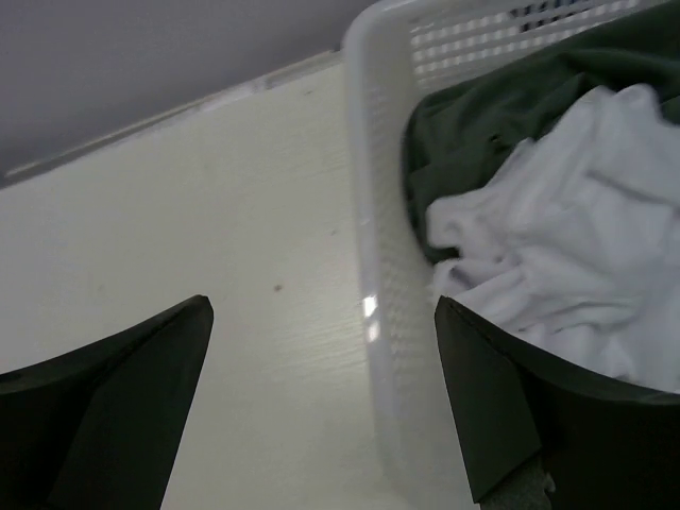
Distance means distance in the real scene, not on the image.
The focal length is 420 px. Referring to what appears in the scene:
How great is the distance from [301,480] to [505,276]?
0.779ft

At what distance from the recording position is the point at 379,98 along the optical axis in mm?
332

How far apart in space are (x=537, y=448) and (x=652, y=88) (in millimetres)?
286

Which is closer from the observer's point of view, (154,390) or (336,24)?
(154,390)

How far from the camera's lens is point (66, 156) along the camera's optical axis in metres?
0.517

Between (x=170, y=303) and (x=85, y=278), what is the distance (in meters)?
0.118

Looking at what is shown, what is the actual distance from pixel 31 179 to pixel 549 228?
58.2cm

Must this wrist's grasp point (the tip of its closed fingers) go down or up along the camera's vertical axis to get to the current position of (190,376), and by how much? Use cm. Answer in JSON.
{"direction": "down", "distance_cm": 2.0}

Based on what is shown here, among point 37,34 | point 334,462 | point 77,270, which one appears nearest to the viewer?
point 334,462

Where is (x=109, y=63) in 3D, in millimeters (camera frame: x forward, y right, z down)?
(418, -234, -202)

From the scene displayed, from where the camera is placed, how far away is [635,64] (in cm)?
26.4

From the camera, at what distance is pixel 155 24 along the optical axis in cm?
38.8

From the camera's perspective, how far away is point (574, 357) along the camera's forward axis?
0.246m

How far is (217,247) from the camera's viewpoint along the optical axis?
417 millimetres

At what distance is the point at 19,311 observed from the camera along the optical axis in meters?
0.468

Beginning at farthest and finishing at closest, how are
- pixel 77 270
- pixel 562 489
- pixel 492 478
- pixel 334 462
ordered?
1. pixel 77 270
2. pixel 334 462
3. pixel 492 478
4. pixel 562 489

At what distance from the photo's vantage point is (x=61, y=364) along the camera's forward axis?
0.275 feet

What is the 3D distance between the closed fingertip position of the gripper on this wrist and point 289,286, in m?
0.241

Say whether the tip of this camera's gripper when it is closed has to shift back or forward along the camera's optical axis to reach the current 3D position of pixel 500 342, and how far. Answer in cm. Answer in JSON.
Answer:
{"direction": "back", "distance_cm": 4.9}

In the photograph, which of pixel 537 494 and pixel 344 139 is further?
pixel 344 139

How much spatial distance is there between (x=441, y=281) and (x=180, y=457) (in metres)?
0.288

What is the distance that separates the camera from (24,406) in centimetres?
6.2

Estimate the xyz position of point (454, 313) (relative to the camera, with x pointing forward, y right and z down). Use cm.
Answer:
(13.0, 3.6, 1.6)

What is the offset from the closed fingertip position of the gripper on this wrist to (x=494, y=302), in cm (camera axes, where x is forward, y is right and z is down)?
(10.6, 10.1, 0.9)

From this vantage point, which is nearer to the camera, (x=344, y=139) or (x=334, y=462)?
(x=334, y=462)

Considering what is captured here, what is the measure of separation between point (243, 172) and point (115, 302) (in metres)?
0.193

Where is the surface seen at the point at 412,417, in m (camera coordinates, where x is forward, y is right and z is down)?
(0.299, 0.052, 0.112)
